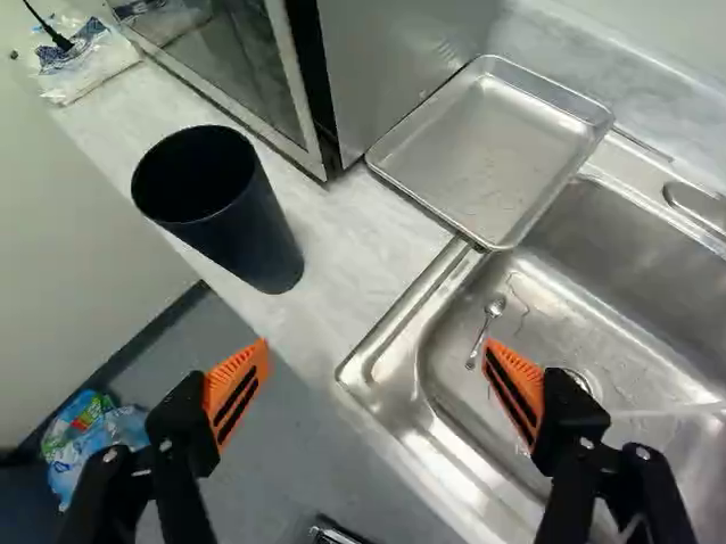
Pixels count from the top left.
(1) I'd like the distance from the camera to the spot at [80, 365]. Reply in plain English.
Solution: Looks like 101.2 centimeters.
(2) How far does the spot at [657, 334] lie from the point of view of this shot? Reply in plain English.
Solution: The camera is 44.5 centimeters from the spot at [657, 334].
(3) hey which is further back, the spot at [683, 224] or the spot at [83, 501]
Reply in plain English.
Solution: The spot at [683, 224] is further.
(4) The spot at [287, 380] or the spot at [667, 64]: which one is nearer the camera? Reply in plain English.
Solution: The spot at [667, 64], I think.
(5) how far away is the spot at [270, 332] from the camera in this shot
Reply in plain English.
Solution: I'd estimate 32.0 centimeters.
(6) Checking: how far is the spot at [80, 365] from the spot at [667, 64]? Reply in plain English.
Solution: About 173.9 centimeters.
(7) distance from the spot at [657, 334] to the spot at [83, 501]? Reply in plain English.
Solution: approx 71.2 centimeters
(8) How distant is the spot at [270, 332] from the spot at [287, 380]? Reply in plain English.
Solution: Best guess: 87.1 centimeters.
